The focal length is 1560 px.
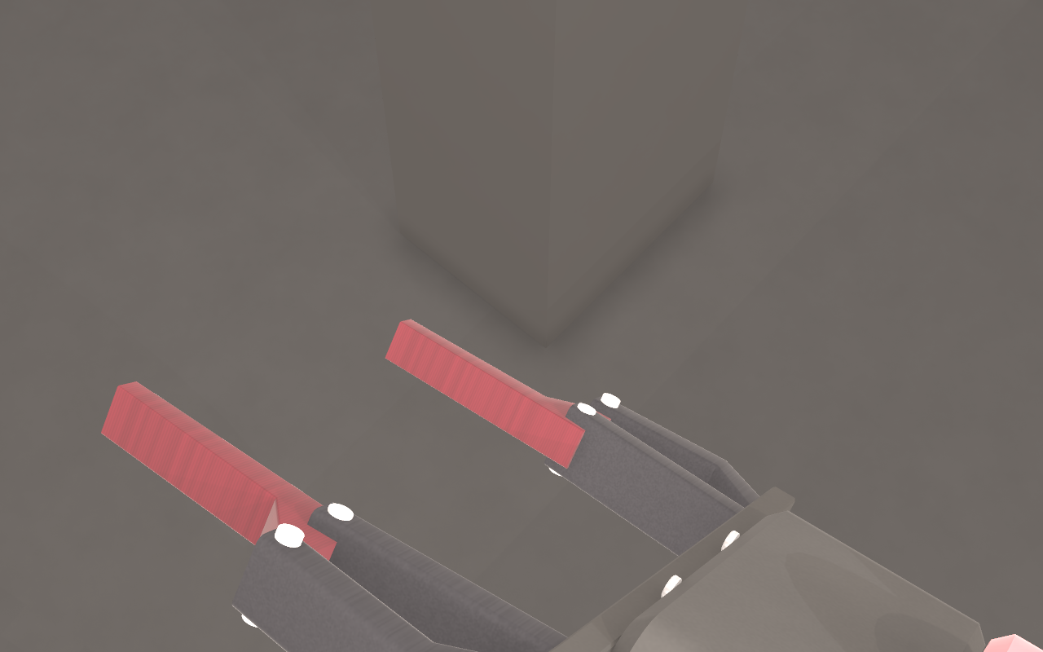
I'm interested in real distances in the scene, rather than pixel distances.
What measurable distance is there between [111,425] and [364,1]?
4.987 feet

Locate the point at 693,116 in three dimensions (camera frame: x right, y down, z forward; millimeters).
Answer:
(160, -195, 1450)

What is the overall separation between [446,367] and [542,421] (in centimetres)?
2.7

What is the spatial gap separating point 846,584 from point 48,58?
156.3 centimetres

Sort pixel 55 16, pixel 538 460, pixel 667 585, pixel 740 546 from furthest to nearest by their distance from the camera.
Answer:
pixel 55 16 → pixel 538 460 → pixel 740 546 → pixel 667 585

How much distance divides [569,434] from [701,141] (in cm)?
119.0

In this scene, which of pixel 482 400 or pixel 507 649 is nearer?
pixel 507 649

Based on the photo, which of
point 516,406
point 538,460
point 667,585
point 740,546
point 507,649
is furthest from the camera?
point 538,460

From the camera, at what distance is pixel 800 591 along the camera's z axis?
0.288 meters

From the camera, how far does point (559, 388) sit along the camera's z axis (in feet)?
4.973

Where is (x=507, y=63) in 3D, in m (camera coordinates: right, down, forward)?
(-0.011, -0.200, 1.190)

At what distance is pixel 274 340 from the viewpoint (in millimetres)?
1541

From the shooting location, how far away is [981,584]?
1.420 metres

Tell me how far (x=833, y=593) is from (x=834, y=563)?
15mm

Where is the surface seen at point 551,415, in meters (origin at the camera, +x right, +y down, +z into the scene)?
(0.007, 0.020, 0.355)

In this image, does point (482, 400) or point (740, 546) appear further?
point (482, 400)

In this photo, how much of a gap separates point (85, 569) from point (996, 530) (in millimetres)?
843

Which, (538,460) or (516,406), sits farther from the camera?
(538,460)

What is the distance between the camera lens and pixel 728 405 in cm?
150.7

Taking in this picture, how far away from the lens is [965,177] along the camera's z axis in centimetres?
163.4

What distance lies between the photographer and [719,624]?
0.261 m

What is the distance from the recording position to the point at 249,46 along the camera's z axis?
171.7 centimetres

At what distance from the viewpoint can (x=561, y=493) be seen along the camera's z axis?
1463 millimetres
